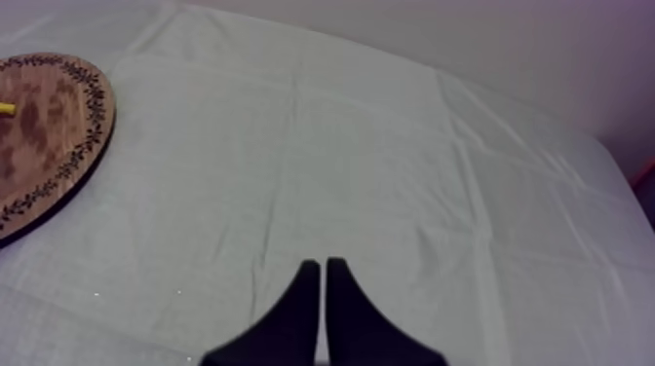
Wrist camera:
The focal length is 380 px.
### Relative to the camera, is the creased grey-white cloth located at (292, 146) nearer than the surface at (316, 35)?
yep

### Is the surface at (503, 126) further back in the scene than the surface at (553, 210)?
yep

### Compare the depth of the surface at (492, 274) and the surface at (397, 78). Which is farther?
the surface at (397, 78)

